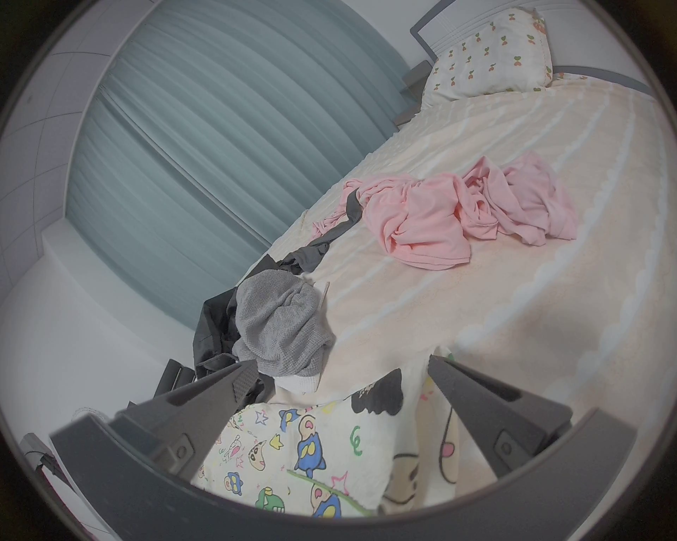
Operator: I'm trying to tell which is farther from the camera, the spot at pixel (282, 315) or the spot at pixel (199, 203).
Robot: the spot at pixel (199, 203)
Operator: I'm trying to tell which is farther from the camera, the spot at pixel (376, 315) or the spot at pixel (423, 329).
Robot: the spot at pixel (376, 315)
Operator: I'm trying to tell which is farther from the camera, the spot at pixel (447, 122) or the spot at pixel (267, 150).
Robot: the spot at pixel (267, 150)
